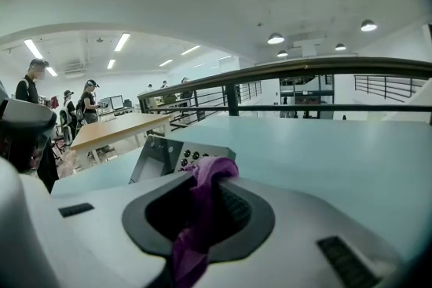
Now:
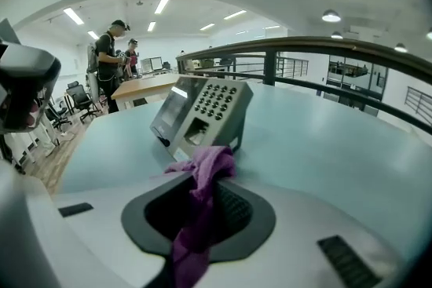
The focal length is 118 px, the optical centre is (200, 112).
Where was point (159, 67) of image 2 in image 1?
[119, 105]
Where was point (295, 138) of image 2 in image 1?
[278, 171]
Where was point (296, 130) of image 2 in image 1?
[275, 162]
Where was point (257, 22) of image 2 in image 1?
[211, 54]
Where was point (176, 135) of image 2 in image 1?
hidden
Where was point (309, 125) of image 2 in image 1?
[284, 153]
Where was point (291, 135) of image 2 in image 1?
[272, 169]
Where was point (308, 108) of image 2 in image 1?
[277, 133]
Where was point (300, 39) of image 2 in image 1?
[255, 69]
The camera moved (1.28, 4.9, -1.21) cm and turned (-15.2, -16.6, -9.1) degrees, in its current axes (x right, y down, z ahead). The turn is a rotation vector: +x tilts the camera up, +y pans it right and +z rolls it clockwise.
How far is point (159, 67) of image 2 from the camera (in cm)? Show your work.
Match in image 1: (119, 105)
Lens distortion: too large to triangulate
Depth ≈ 389.6 cm
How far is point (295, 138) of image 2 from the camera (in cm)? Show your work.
Match in image 1: (278, 171)
Lens distortion: too large to triangulate
Depth ≈ 19.6 cm
